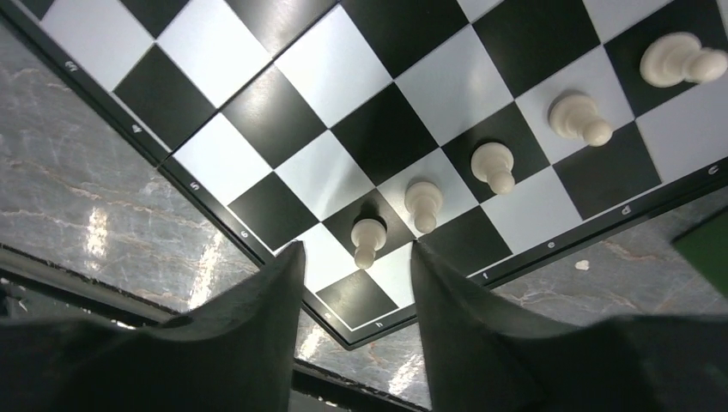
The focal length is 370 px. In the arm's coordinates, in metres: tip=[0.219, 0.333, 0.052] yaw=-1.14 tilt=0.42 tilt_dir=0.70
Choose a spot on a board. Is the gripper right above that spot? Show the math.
Board: at (296, 105)
Going straight down, the gripper lands at: (360, 236)
Gap right in the picture ≈ -0.025 m
Gap up in the picture ≈ 0.053 m
Picture right, in the arm's axes = (cos(yaw), sin(yaw)) = (cos(-1.14), sin(-1.14)) = (0.418, -0.909)
Picture up, in the arm's axes = (-sin(yaw), cos(yaw)) = (0.909, 0.418)
Move = gap right * picture right + gap up * picture up = -0.025 * (0.418, -0.909) + 0.053 * (0.909, 0.418) = (0.038, 0.045) m
Target = tip + move = (0.219, 0.333) + (0.038, 0.045) = (0.257, 0.378) m
Length of the move = sqrt(0.038^2 + 0.045^2) = 0.059 m
Lined up (within 0.02 m)? 0.059 >= 0.02, so no
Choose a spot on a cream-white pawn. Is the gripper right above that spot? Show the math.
Cream-white pawn: at (491, 160)
Going straight down, the gripper lands at: (360, 236)
Gap right in the picture ≈ 0.050 m
Gap up in the picture ≈ 0.037 m
Picture right, in the arm's axes = (cos(yaw), sin(yaw)) = (cos(-1.14), sin(-1.14)) = (0.418, -0.909)
Picture up, in the arm's axes = (-sin(yaw), cos(yaw)) = (0.909, 0.418)
Move = gap right * picture right + gap up * picture up = 0.050 * (0.418, -0.909) + 0.037 * (0.909, 0.418) = (0.055, -0.030) m
Target = tip + move = (0.219, 0.333) + (0.055, -0.030) = (0.274, 0.303) m
Length of the move = sqrt(0.055^2 + (-0.030)^2) = 0.063 m
Lined up (within 0.02 m)? 0.063 >= 0.02, so no
